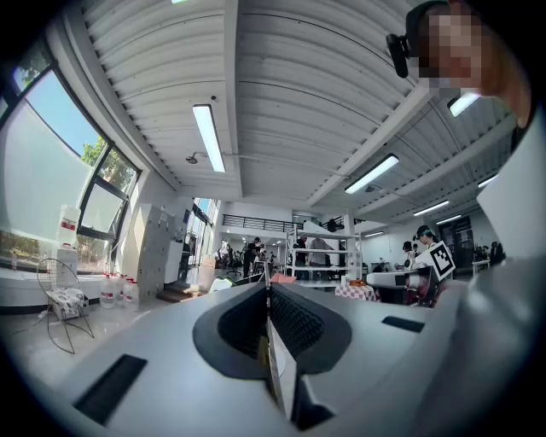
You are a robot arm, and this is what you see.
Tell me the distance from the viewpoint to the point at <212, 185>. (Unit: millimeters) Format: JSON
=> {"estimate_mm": 3242}
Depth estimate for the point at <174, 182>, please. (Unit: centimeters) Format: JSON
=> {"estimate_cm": 287.7}
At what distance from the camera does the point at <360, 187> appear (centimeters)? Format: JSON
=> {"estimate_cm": 211.8}
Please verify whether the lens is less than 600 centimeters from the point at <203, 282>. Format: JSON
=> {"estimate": true}
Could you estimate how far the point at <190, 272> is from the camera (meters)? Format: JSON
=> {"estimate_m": 3.947}
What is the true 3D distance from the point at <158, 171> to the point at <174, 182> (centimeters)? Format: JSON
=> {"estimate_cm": 67.0}
